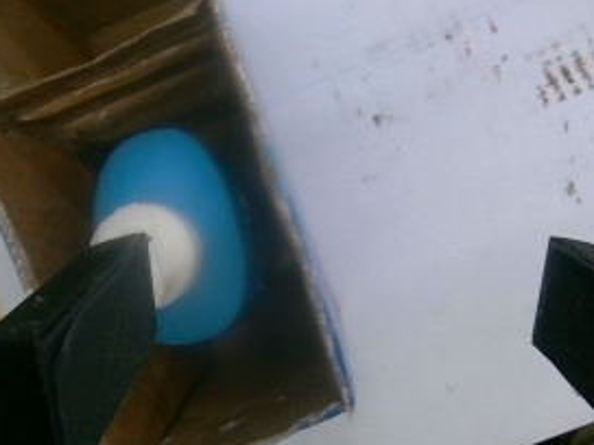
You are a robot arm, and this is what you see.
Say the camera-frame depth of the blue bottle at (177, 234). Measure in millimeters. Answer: Estimated at 149 millimeters.
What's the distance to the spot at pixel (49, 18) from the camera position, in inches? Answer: I'd estimate 10.9 inches.
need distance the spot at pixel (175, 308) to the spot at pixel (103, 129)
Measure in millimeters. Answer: Just about 134 millimeters.
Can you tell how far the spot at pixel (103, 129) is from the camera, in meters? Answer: Depth: 0.252 meters.
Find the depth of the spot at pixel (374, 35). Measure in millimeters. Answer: That's 332 millimeters.
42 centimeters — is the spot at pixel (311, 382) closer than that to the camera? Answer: Yes
